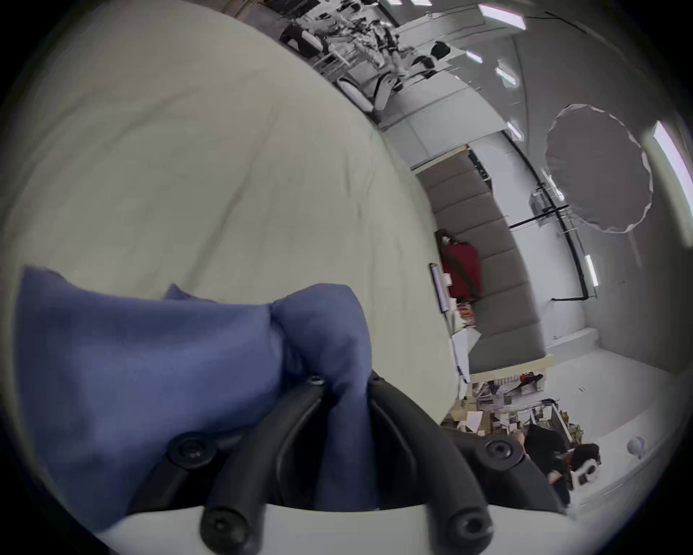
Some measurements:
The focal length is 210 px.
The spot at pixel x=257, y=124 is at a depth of 8 in.
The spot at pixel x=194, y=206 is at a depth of 5 in.
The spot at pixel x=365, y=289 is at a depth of 10 in.
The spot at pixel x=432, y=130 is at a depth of 86 in.
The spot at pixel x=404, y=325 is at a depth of 13 in.
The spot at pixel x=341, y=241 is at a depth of 10 in.
